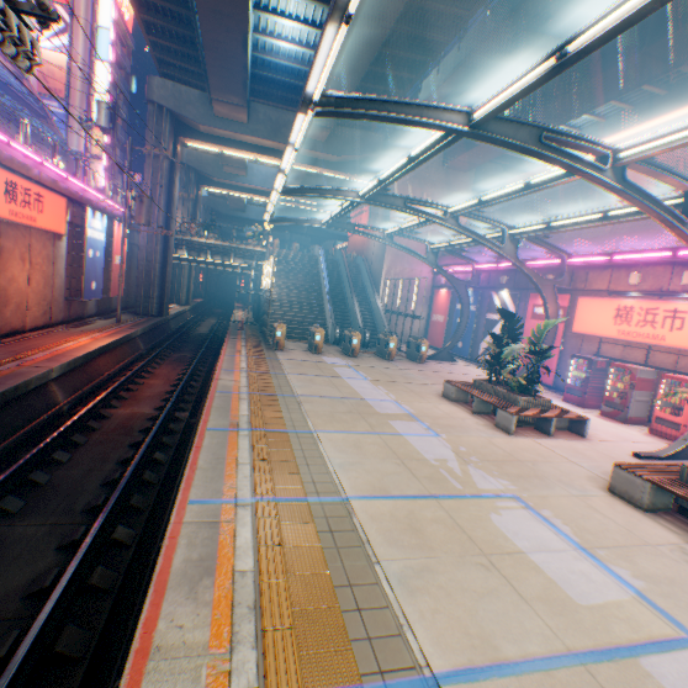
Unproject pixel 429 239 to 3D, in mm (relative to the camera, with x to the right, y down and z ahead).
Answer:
(6769, -8189, 30919)

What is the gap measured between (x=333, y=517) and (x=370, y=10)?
17599mm

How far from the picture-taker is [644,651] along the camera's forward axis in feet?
13.1

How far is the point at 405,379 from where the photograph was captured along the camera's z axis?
16892mm

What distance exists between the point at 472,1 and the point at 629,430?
1761 cm

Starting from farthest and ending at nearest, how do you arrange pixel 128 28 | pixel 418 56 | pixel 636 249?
pixel 128 28, pixel 418 56, pixel 636 249

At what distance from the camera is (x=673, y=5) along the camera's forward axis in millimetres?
13862

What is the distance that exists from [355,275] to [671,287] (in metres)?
22.8

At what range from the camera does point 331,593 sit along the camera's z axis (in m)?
4.28

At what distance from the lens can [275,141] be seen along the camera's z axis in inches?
1082

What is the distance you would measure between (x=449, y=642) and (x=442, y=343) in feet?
84.7

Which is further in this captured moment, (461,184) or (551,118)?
(461,184)

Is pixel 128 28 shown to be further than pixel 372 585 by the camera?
Yes

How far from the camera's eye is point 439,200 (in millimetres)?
30635

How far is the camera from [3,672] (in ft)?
14.0

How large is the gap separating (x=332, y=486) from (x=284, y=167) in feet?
28.4

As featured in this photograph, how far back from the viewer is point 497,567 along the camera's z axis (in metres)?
5.04

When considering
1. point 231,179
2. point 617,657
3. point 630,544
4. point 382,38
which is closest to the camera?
point 617,657

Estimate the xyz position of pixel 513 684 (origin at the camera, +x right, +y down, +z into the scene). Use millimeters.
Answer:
(1495, 3000, 3460)

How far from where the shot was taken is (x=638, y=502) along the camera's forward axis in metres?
7.26

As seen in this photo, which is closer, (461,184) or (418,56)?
(418,56)

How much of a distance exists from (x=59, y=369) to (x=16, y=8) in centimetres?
997

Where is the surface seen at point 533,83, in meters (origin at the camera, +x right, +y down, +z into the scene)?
(2.88, -3.96, 5.94)
